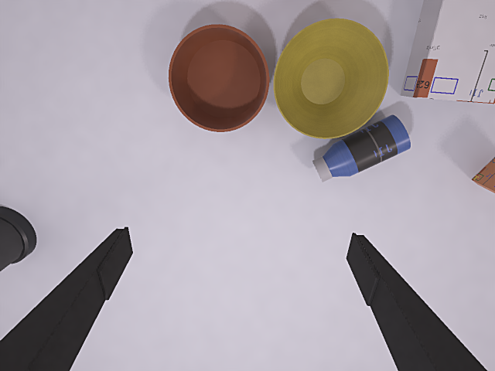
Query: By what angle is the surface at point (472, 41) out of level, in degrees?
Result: 0
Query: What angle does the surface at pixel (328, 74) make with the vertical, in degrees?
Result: 90
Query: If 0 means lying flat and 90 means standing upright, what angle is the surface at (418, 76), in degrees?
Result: 89
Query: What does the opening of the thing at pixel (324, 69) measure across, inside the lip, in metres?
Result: 0.115
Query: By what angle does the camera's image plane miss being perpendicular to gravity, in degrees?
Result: 21
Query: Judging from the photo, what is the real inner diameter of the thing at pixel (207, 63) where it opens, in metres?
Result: 0.101
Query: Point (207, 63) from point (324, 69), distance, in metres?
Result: 0.136
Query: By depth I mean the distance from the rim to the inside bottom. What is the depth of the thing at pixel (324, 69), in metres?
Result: 0.040
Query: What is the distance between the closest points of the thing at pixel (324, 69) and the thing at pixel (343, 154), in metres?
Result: 0.018
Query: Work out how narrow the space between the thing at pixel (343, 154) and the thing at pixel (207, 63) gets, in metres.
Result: 0.090
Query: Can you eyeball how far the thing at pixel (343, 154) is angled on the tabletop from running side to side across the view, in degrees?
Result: 29
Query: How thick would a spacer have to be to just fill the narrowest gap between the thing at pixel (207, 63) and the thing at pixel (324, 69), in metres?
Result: 0.004
